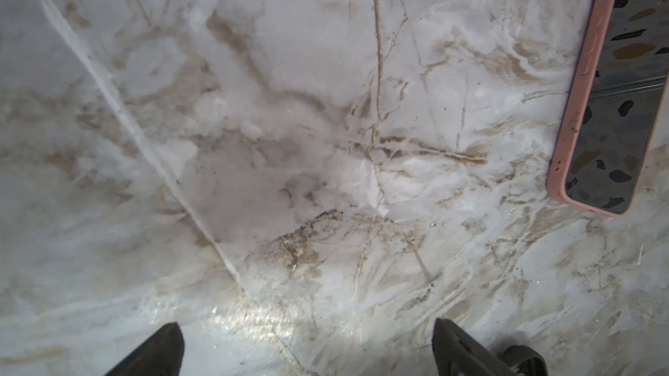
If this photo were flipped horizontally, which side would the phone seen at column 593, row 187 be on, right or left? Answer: left
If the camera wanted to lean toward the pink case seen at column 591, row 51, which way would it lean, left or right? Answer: right
